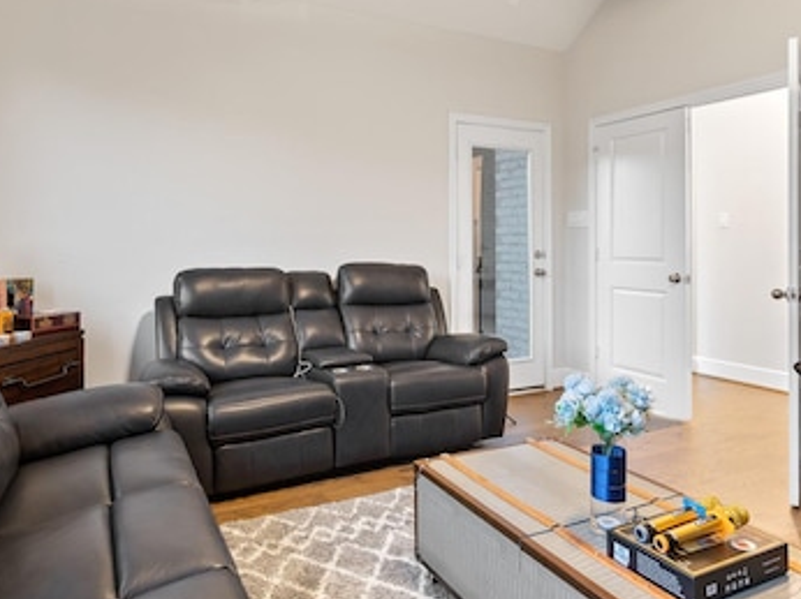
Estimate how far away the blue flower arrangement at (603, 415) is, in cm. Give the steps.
Endpoints: (553, 410), (651, 410)
Physical size: about 27.0 cm
Apparent size = 651 - 553 = 98 px
Focal length: about 640 px
Depth = focal length * physical size / apparent size = 640 * 27.0 / 98 = 176.3 cm
